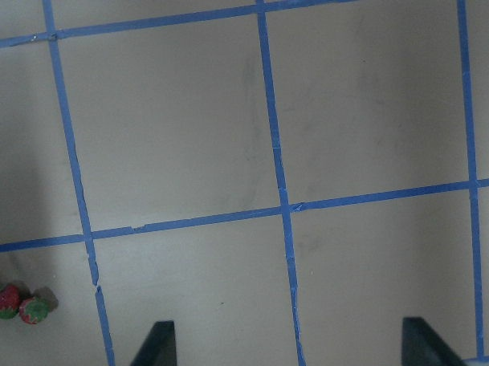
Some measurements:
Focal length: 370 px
What is the lateral distance, with direction, from the gripper tips to the strawberry near <10, 296>, in mm? Measured sideways from the fingers, the position of the strawberry near <10, 296> is 311 millimetres left.
How far should I advance the hand so its fingertips are level with the strawberry near <10, 296>, in mm? The gripper's remaining advance to be level with the strawberry near <10, 296> is 271 millimetres.
